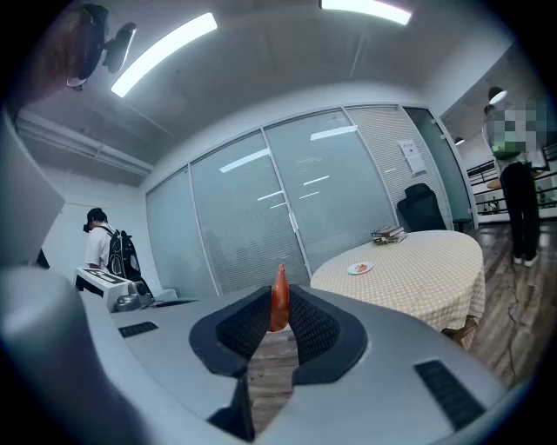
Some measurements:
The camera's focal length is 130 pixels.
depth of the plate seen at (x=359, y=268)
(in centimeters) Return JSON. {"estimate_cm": 66.8}
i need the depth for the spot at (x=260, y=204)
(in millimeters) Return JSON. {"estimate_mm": 1360}
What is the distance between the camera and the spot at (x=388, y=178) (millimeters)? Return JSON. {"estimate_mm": 1196}
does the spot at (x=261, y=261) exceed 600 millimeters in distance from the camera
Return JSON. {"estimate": true}
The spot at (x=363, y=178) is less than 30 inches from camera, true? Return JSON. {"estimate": false}
